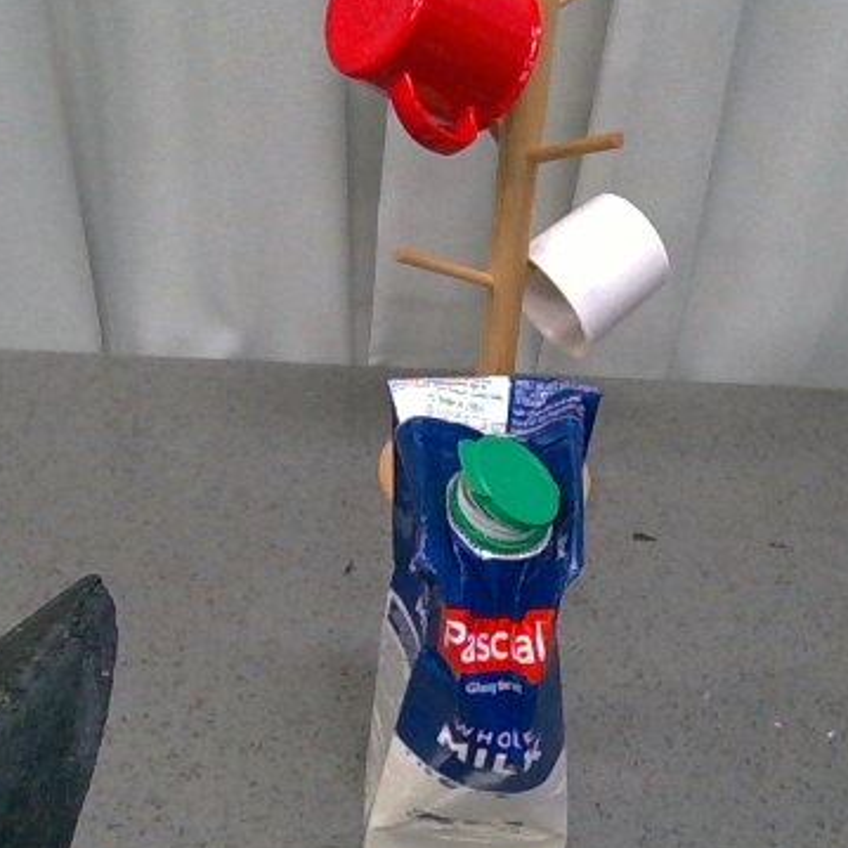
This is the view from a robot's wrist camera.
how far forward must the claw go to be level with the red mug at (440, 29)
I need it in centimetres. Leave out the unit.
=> 33.4
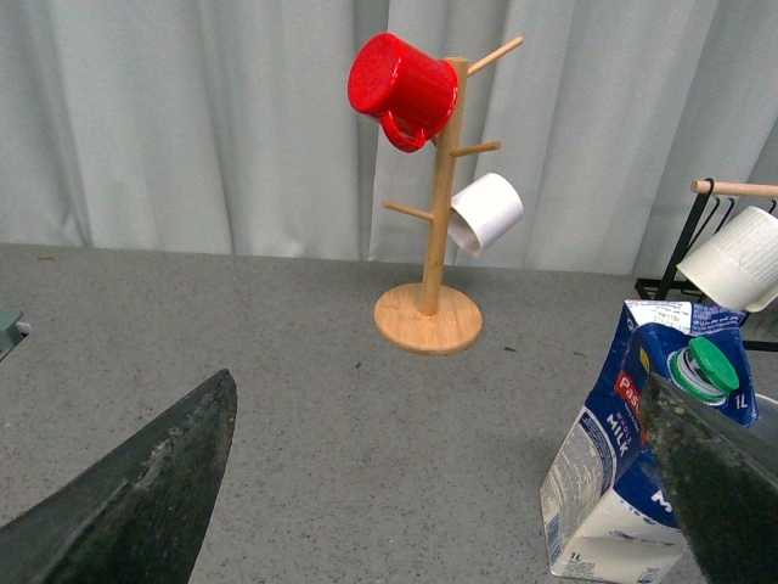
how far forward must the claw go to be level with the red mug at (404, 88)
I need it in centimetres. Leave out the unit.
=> 33.5
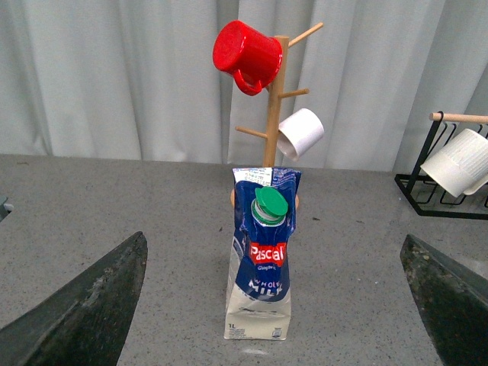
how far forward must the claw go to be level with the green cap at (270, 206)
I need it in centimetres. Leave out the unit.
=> 13.6
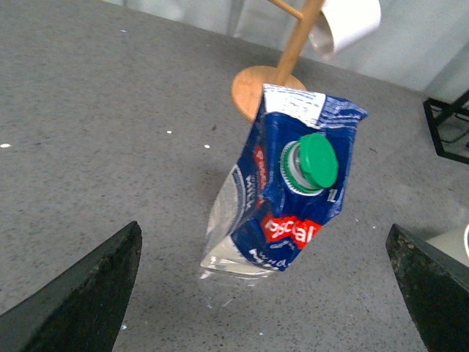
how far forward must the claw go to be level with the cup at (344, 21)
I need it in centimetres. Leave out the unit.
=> 30.8
